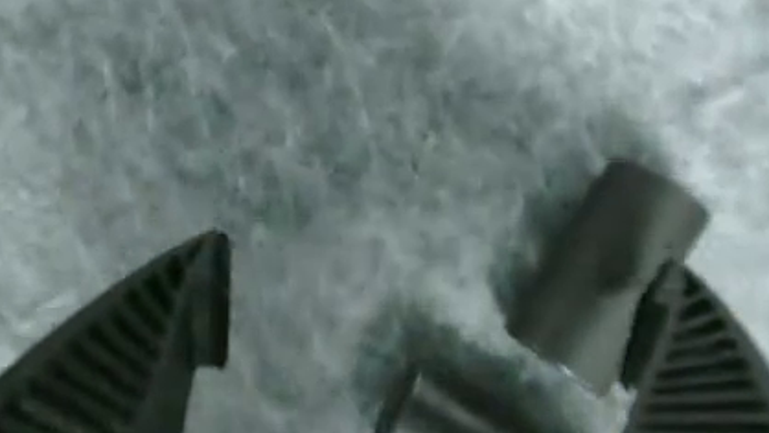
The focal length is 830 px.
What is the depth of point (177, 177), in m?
0.15
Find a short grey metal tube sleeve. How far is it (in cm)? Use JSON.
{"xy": [602, 264], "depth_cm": 13.0}
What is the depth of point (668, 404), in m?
0.09
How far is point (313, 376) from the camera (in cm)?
14.2
